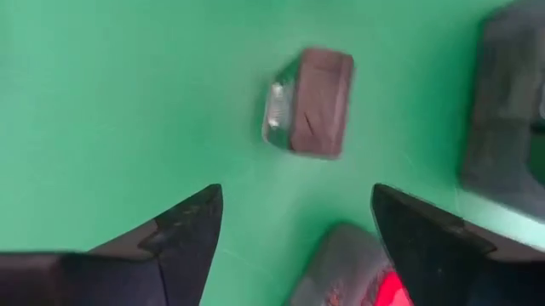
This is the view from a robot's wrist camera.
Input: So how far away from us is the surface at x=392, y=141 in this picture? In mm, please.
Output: 247mm
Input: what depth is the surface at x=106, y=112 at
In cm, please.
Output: 19.7cm
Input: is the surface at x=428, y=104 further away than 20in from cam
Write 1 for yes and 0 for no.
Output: 0
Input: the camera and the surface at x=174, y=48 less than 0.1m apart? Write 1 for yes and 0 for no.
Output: 0
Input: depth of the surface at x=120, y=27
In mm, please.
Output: 193mm
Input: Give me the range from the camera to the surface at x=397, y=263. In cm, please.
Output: 8.9cm
